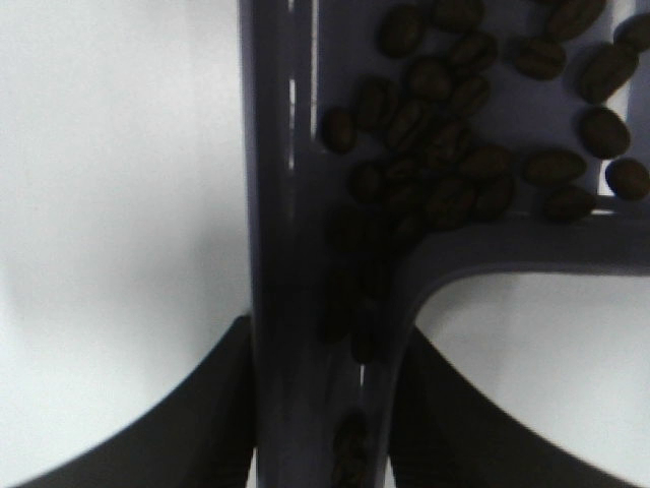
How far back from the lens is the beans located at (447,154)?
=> Approx. 0.109 m
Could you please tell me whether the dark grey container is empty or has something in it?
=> It has something in it
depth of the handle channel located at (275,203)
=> Approx. 0.114 m
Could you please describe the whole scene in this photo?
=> A dark grey, scoop-like container with raised edges holds a scattering of dark brown beans that look like coffee beans. Its narrow, channel-shaped end sits between two black gripper fingers at the bottom of the view. The surface behind it is pale and plain.
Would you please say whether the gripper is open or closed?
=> The gripper appears closed around the narrow part of the dark grey container.
